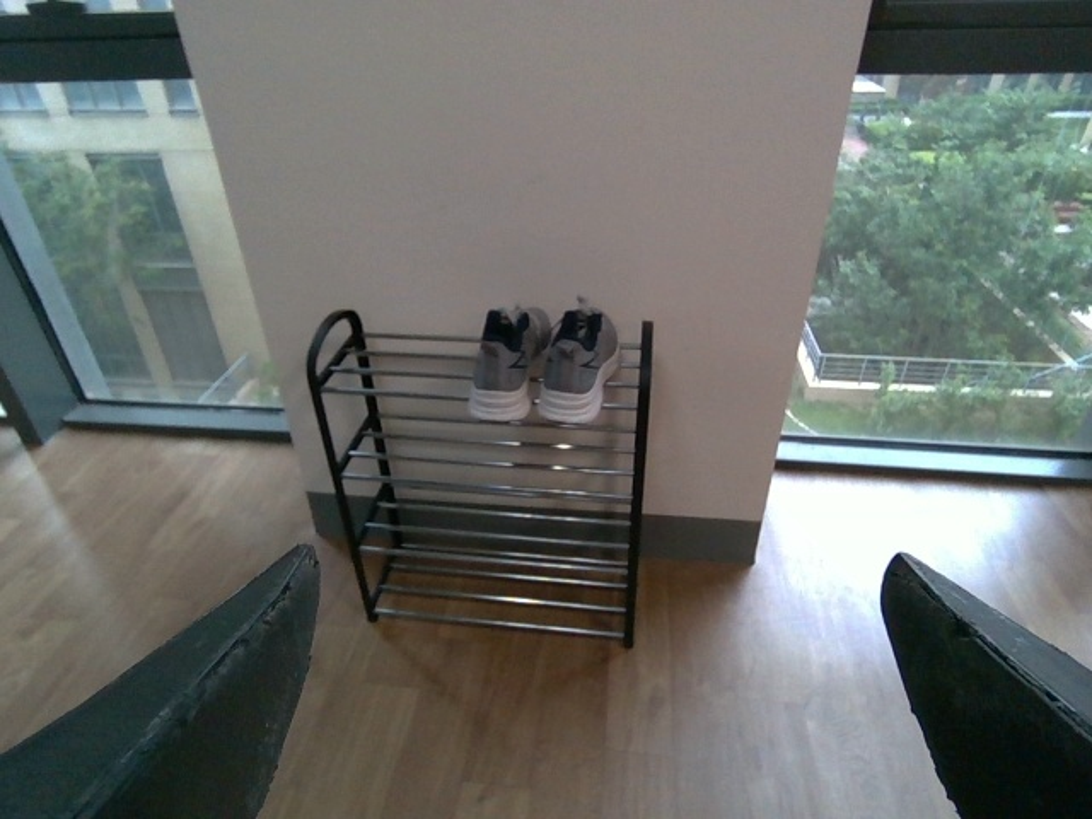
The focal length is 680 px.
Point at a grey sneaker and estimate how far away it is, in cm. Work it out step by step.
Location: (514, 333)
Endpoints: (497, 421), (521, 309)
Apparent size = sqrt((521 - 497)^2 + (421 - 309)^2) = 115 px
Real size ≈ 16.7 cm
Depth = focal length * real size / apparent size = 680 * 16.7 / 115 = 98.7 cm
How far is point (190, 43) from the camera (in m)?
0.825
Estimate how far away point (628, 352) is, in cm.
100.8
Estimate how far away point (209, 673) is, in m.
0.073
